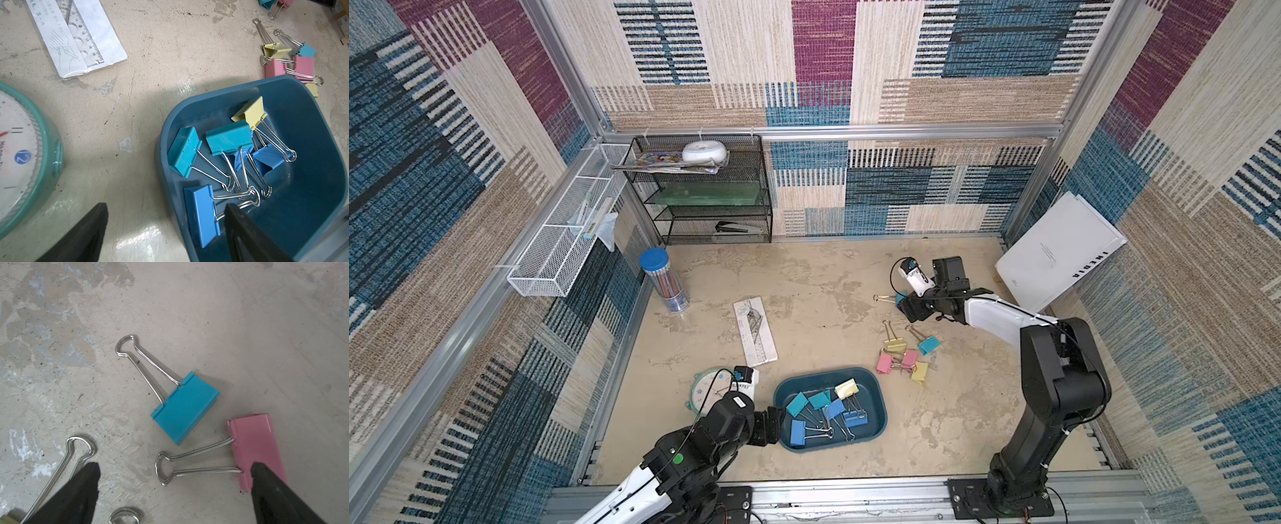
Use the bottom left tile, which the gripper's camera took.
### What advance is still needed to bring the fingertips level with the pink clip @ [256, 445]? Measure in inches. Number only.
1.8

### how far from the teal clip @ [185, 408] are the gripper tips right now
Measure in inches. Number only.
2.4

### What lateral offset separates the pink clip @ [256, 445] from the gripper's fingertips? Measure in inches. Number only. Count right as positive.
2.5

